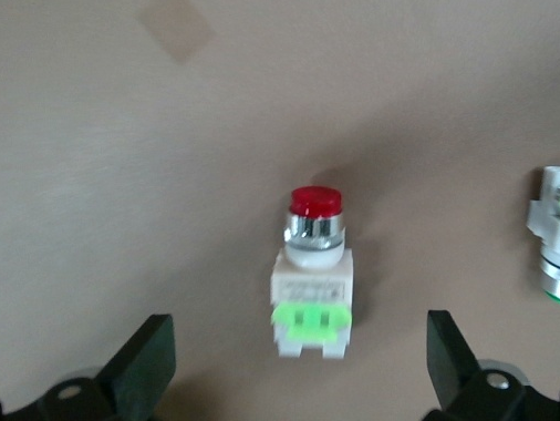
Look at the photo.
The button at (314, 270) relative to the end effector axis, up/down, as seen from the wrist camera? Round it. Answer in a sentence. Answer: The up/down move of the end effector in its own frame that lines it up with the button at (314, 270) is 1 centimeter up.
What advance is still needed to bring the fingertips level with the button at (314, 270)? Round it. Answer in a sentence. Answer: The along-axis distance from the fingertips to the button at (314, 270) works out to 3 centimeters.
